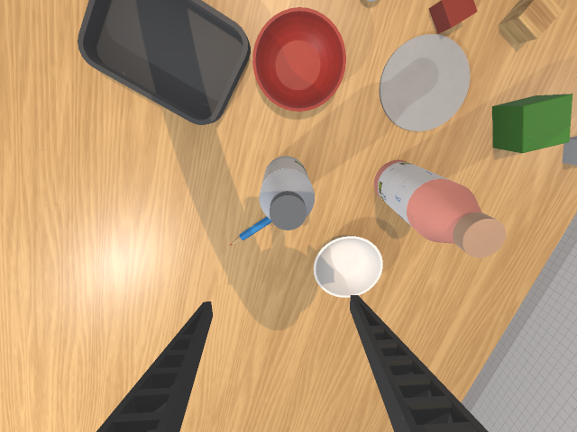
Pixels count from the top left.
1. Taking depth into account, what's the distance between the cube @ (451,13) and the coaster @ (425,82)?
approx. 64 mm
2. Is the bowl @ (299,58) more remote from the camera than the bottle @ (287,192)? Reply YES or NO.
YES
3. What's the length of the vector from the pencil @ (251,230) to the spot at pixel (31,324)?
approx. 353 mm
4. Am I right that the pencil @ (251,230) is closer to the camera than the cube @ (451,13), or not? Reply YES or NO.
NO
